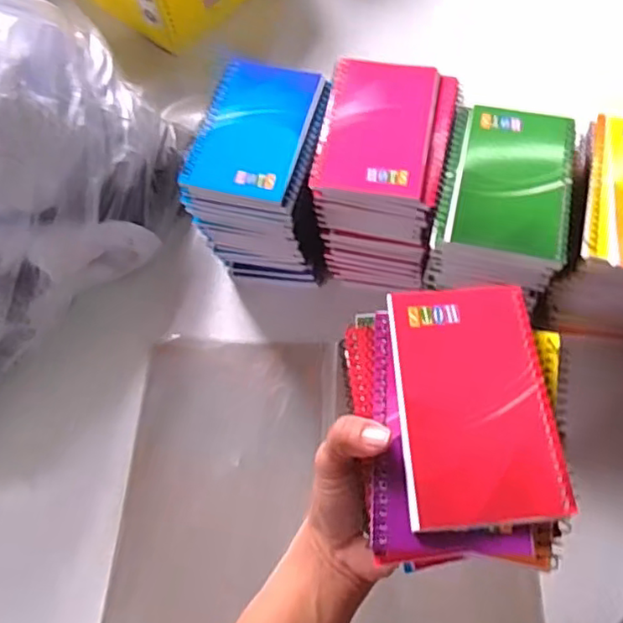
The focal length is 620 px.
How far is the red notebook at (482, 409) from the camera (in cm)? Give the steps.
Edge pixels: (471, 287), (497, 527)
Real span ≈ 13.5 cm
Span in pixels = √((497 − 471)² + (527 − 287)²) = 241 px
Depth = focal length × real span ÷ span in pixels = 620 × 13.5 ÷ 241 = 34.7 cm
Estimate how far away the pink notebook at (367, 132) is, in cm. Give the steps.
Edge pixels: (386, 63), (366, 204)
Real span ≈ 11.3 cm
Span in pixels = √((386 − 366)² + (204 − 63)²) = 142 px
Depth = focal length × real span ÷ span in pixels = 620 × 11.3 ÷ 142 = 49.3 cm
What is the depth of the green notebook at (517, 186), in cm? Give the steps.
Edge pixels: (531, 112), (504, 252)
Real span ≈ 10.7 cm
Span in pixels = √((531 − 504)² + (252 − 112)²) = 143 px
Depth = focal length × real span ÷ span in pixels = 620 × 10.7 ÷ 143 = 46.4 cm
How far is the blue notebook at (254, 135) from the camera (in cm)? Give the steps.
Edge pixels: (238, 59), (189, 212)
Real span ≈ 13.0 cm
Span in pixels = √((238 − 189)² + (212 − 59)²) = 161 px
Depth = focal length × real span ÷ span in pixels = 620 × 13.0 ÷ 161 = 50.1 cm
